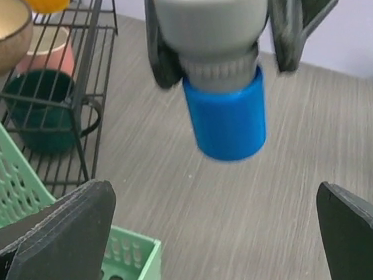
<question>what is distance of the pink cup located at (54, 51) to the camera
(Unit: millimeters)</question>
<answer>Close to 559 mm.</answer>
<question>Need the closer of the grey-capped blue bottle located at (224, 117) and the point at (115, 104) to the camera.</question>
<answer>The grey-capped blue bottle located at (224, 117), by the look of it.</answer>
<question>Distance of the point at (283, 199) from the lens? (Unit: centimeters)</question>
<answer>Roughly 53.9 cm.</answer>
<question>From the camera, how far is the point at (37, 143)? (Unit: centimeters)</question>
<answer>It's roughly 54.3 cm from the lens.</answer>
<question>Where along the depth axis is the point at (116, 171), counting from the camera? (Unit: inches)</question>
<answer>Depth: 22.1 in.</answer>
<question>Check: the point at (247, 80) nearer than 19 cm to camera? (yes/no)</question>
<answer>yes</answer>
